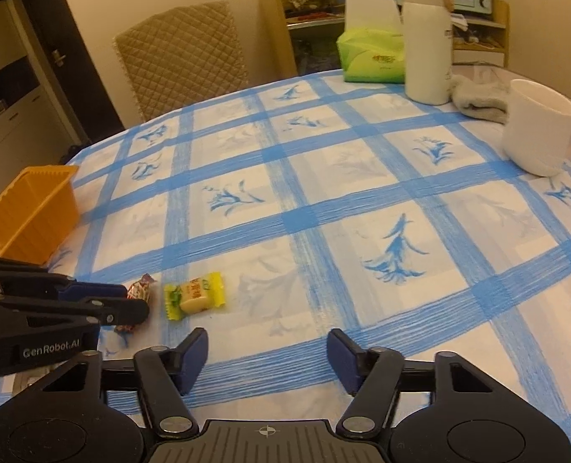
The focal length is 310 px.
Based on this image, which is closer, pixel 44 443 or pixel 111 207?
pixel 44 443

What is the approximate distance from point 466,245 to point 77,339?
0.263 metres

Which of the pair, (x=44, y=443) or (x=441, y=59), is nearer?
(x=44, y=443)

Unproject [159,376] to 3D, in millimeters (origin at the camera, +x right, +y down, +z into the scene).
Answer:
(-34, 39, 72)

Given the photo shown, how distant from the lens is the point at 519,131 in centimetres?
24.2

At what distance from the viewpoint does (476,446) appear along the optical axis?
4.1cm

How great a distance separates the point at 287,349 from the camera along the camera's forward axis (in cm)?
18.4

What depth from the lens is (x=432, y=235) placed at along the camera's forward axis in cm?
22.5

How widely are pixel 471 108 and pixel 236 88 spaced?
35.64 inches

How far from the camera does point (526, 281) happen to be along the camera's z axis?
179mm

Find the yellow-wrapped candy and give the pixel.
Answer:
(195, 297)

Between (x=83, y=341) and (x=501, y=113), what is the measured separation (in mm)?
488

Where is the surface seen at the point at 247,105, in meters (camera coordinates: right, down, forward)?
(-0.057, -0.201, 0.466)

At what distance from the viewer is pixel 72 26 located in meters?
1.904

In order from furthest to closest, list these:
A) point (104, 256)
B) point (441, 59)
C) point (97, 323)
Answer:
1. point (441, 59)
2. point (104, 256)
3. point (97, 323)

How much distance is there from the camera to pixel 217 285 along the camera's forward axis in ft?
0.716

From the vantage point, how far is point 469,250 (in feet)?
0.686

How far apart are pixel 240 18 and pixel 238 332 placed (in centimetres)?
126.3
